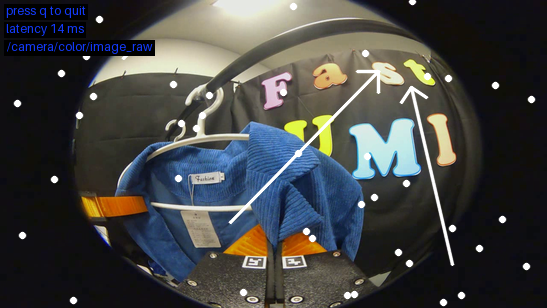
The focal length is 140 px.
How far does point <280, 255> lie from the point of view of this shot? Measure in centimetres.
7.3
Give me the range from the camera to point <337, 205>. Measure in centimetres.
16.7
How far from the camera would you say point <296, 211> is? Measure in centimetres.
10.5
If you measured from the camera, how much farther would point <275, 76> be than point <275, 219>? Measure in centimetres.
85.0
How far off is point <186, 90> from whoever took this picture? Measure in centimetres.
90.5
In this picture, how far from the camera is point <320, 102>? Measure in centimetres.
76.9
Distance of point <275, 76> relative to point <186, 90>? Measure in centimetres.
80.6
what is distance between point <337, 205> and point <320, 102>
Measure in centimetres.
78.6
